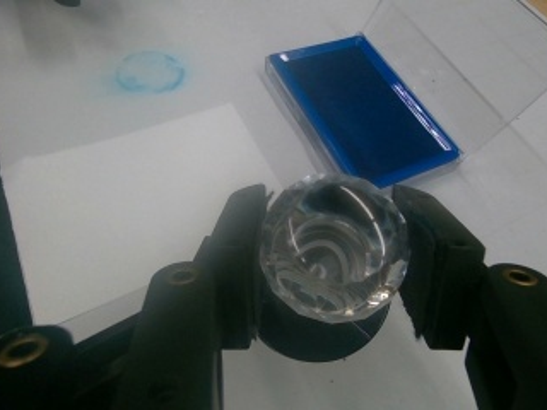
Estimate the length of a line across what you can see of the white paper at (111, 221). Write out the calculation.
Real size ≈ 14.7 cm
Edge pixels: (19, 246), (274, 178)
Size in the image = √((274 - 19)² + (246 - 178)²) = 264 px
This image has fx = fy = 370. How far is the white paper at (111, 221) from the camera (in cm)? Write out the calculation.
Distance = focal length × real size / size in the image = 370 × 14.7 / 264 = 20.6 cm
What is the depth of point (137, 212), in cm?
21.8
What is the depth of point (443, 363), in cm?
19.5
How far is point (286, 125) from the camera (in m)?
0.265
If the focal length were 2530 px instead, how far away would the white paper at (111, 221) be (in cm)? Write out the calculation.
Distance = focal length × real size / size in the image = 2530 × 14.7 / 264 = 140.9 cm
